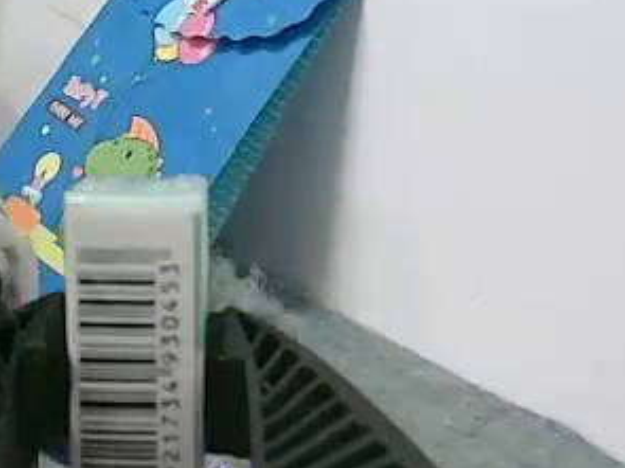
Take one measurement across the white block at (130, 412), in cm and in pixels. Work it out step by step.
Physical size ≈ 1.7 cm
Endpoints: (71, 414), (204, 411)
Size in the image = √((204 − 71)² + (414 − 411)²) = 133 px
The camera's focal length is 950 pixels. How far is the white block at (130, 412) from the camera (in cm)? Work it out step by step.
Depth = focal length × physical size / size in the image = 950 × 1.7 / 133 = 12.1 cm
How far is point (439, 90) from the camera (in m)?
0.529
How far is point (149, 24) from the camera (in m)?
0.640
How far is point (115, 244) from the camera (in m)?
0.115
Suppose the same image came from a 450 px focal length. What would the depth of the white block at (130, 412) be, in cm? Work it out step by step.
Depth = focal length × physical size / size in the image = 450 × 1.7 / 133 = 5.8 cm
